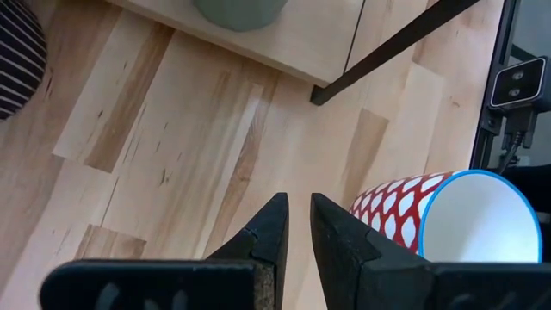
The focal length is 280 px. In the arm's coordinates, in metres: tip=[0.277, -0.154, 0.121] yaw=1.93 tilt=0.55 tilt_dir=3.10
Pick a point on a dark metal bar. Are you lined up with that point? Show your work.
Dark metal bar: pixel (427, 17)
Where the gripper would land: (253, 203)
Offset right in the picture ≈ 0.054 m
Offset up in the picture ≈ 0.082 m
Picture right, in the arm's axes = (cos(yaw), sin(yaw)) = (cos(1.93), sin(1.93)) = (-0.352, 0.936)
Picture up, in the arm's axes = (-sin(yaw), cos(yaw)) = (-0.936, -0.352)
Move = offset right × picture right + offset up × picture up = 0.054 × (-0.352, 0.936) + 0.082 × (-0.936, -0.352) = (-0.096, 0.022) m
New position = tip + move = (0.277, -0.154) + (-0.096, 0.022) = (0.181, -0.132) m
Distance to move = √((-0.096)² + 0.022²) = 0.098 m
Lined up (within 0.02 m)? 0.098 ≥ 0.02, so no
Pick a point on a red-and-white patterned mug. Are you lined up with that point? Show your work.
Red-and-white patterned mug: pixel (456, 214)
Where the gripper would land: (253, 203)
Offset right in the picture ≈ 0.139 m
Offset up in the picture ≈ -0.008 m
Picture right, in the arm's axes = (cos(yaw), sin(yaw)) = (cos(1.93), sin(1.93)) = (-0.352, 0.936)
Picture up, in the arm's axes = (-sin(yaw), cos(yaw)) = (-0.936, -0.352)
Move = offset right × picture right + offset up × picture up = 0.139 × (-0.352, 0.936) + (-0.008) × (-0.936, -0.352) = (-0.041, 0.133) m
New position = tip + move = (0.277, -0.154) + (-0.041, 0.133) = (0.236, -0.021) m
Distance to move = √((-0.041)² + 0.133²) = 0.139 m
Lined up (within 0.02 m)? 0.139 ≥ 0.02, so no
